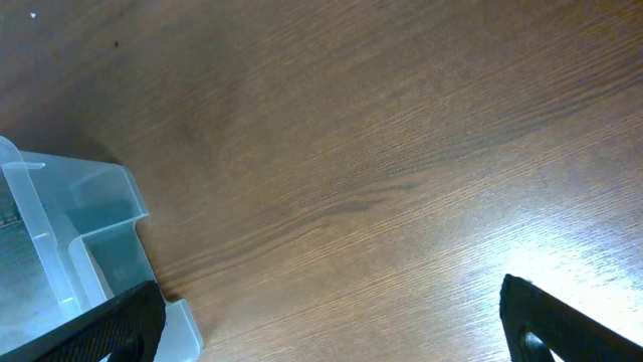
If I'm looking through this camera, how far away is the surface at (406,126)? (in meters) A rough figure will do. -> around 0.32 m
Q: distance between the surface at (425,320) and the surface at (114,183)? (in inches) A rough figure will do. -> around 15 in
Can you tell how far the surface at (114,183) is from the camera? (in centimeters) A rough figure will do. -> around 37 cm
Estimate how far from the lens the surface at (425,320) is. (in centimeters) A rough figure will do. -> around 33 cm
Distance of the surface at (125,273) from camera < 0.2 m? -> no
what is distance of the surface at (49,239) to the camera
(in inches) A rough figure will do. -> around 10 in
